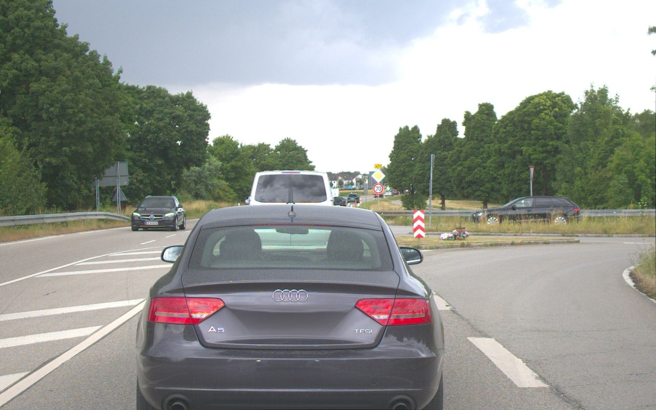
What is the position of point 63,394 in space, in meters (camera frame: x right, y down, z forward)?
(-1.95, 1.43, 8.71)

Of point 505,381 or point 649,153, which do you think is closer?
point 505,381

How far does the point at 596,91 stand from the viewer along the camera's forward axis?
7776 centimetres

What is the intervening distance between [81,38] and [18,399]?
52247mm

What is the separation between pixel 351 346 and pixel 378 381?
229 millimetres

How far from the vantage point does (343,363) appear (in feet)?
19.9

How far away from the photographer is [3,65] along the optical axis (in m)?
56.9

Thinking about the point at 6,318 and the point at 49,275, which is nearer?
the point at 6,318

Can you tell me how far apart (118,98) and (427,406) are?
184 ft

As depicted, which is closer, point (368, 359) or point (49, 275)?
point (368, 359)

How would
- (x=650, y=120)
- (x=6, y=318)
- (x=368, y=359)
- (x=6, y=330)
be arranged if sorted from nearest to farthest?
1. (x=368, y=359)
2. (x=6, y=330)
3. (x=6, y=318)
4. (x=650, y=120)

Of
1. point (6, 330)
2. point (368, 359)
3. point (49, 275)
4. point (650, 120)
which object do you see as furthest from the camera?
point (650, 120)

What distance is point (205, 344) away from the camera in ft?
19.9

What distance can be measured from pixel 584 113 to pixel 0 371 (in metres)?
70.8

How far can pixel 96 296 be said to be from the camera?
16.8 metres

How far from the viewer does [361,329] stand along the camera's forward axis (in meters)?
6.09

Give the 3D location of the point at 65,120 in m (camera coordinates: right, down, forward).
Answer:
(-12.27, -3.79, 55.24)

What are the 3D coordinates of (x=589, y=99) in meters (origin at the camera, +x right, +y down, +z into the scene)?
(17.54, -6.70, 77.74)

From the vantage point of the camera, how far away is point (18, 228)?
123ft

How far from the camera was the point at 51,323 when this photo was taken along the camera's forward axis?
13462 millimetres

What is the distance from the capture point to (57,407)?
26.6ft

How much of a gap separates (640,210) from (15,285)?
39.5m

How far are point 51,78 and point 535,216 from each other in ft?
81.6
